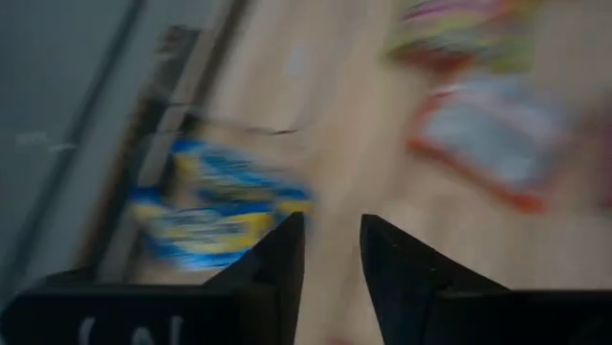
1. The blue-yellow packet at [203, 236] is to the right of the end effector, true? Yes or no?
No.
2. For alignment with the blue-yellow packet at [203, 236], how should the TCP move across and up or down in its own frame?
4.1 inches to the left; 3.6 inches down.
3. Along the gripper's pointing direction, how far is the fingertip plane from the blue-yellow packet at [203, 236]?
5.7 inches.
